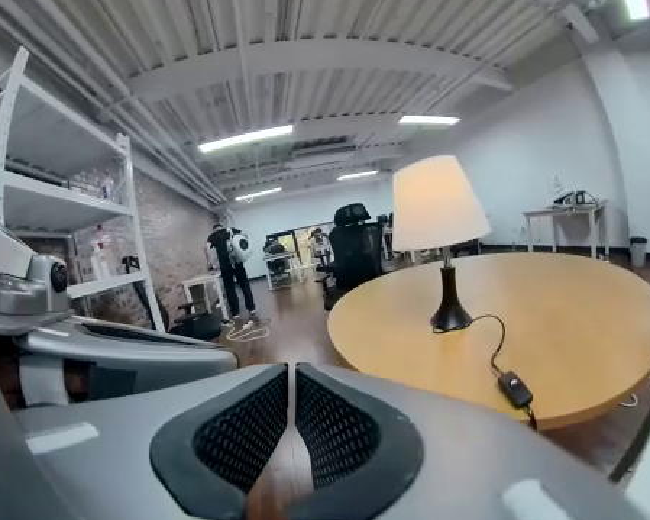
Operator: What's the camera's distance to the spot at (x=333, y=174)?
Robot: 17.4ft
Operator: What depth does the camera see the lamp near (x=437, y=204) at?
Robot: 1.3ft
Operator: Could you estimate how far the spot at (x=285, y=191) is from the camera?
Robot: 16.7ft
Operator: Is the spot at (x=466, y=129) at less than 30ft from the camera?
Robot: Yes
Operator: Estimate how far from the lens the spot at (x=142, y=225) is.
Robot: 6.7ft
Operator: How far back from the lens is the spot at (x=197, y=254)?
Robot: 12.3ft
